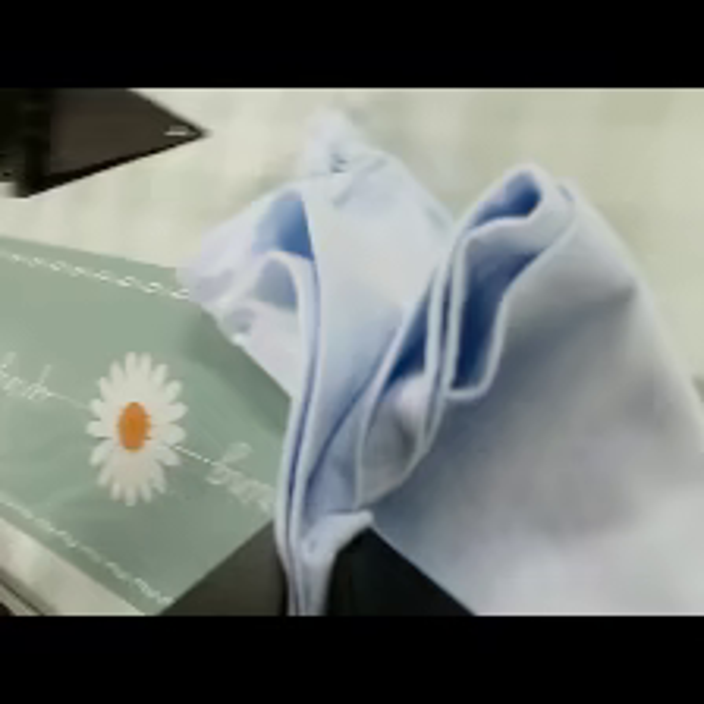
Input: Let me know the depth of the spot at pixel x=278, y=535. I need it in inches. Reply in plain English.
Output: The depth at the spot at pixel x=278, y=535 is 6.8 inches.
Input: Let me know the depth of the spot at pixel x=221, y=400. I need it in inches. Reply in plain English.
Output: The depth at the spot at pixel x=221, y=400 is 20.8 inches.
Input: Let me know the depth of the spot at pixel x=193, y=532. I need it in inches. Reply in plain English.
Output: The depth at the spot at pixel x=193, y=532 is 21.3 inches.
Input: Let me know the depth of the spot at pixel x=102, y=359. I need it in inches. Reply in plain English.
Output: The depth at the spot at pixel x=102, y=359 is 24.5 inches.
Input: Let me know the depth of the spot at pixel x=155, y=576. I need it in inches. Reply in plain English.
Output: The depth at the spot at pixel x=155, y=576 is 22.0 inches.
